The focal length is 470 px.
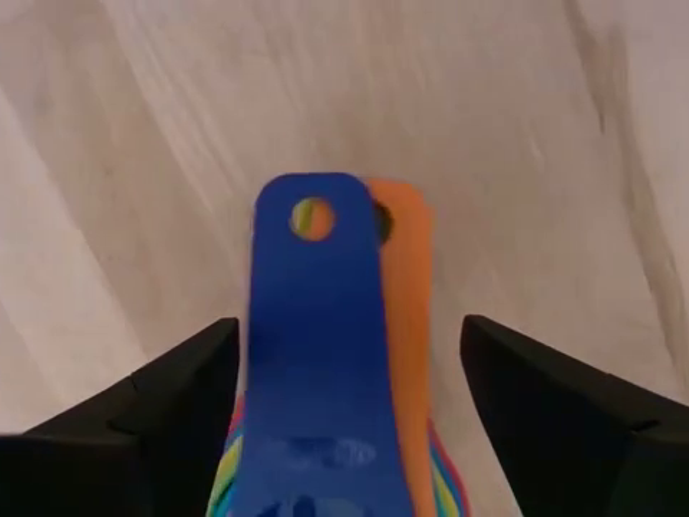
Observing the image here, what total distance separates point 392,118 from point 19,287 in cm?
15.8

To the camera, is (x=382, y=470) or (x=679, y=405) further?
(x=382, y=470)

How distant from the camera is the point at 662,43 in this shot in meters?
0.15

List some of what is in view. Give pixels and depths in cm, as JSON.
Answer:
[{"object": "measuring cups", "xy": [330, 358], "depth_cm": 10.2}]

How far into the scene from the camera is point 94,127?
0.16 m

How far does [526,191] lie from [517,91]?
0.03m

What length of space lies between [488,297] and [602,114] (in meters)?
0.07

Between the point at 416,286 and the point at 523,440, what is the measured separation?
39 mm

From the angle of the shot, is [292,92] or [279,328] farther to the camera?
[292,92]

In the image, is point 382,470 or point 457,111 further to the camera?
point 457,111

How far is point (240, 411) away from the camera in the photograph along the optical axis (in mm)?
104

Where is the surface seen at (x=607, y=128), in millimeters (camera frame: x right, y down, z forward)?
(87, -43, 160)

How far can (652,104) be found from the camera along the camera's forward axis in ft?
0.52

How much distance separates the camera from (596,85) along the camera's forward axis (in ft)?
0.52

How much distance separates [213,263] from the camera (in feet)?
0.56

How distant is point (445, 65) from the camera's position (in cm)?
15.7

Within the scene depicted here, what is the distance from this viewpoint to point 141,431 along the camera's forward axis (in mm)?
57

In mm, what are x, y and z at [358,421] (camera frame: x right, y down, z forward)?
(3, 36, 102)
